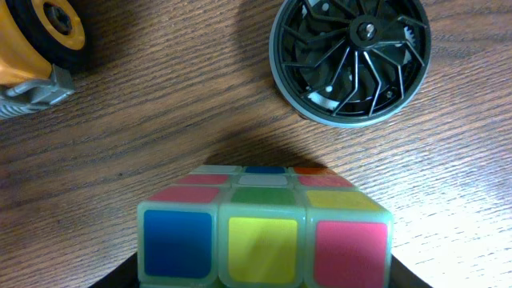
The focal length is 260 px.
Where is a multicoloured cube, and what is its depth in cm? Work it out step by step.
Position in the image: (250, 226)
Opposite edges: (138, 225), (391, 227)
Span in the image = √((391 − 138)² + (227 − 225)²) = 253 px
Real span ≈ 5.5 cm
Depth = focal length × real span / span in the image = 260 × 5.5 / 253 = 5.7 cm
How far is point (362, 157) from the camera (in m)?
0.109
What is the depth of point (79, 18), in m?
0.112
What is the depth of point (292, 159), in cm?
11.1
